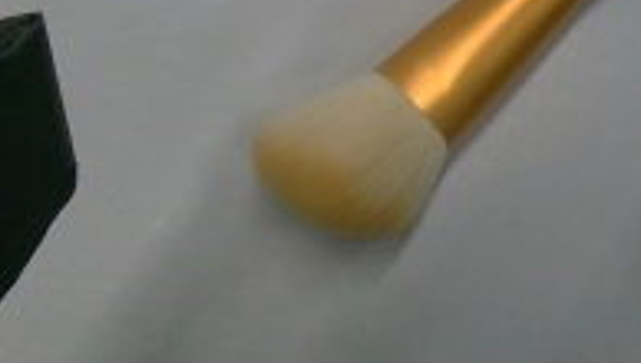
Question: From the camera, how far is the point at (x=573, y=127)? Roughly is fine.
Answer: The camera is 16 centimetres from the point at (x=573, y=127).

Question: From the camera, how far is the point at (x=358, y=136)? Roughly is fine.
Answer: The camera is 14 centimetres from the point at (x=358, y=136).

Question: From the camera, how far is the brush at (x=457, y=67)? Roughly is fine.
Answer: The camera is 14 centimetres from the brush at (x=457, y=67).

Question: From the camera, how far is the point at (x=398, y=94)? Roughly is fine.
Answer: The camera is 14 centimetres from the point at (x=398, y=94).

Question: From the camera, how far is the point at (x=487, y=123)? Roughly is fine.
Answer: The camera is 16 centimetres from the point at (x=487, y=123).

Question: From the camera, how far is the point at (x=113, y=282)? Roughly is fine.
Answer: The camera is 16 centimetres from the point at (x=113, y=282).

